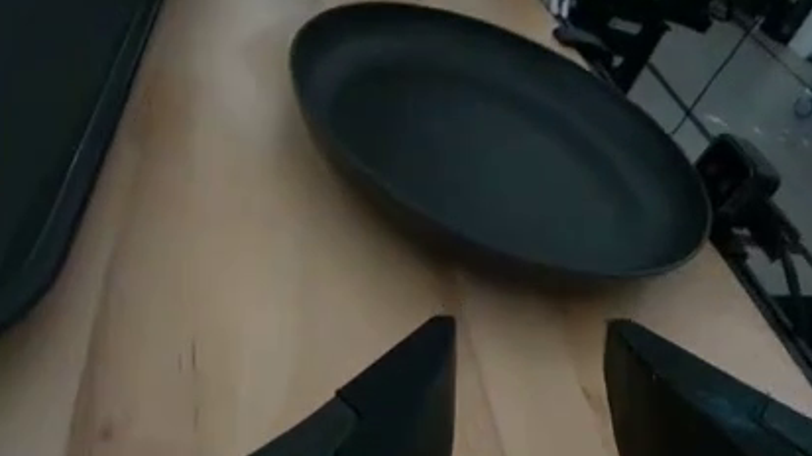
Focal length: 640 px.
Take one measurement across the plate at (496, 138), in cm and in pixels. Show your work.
Actual size ≈ 24.8 cm
Opposite edges: (291, 55), (705, 237)
Size in pixels = √((705 - 291)² + (237 - 55)²) = 452 px
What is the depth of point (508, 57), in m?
0.466
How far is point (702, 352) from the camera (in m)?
0.328
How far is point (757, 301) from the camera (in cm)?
38.6
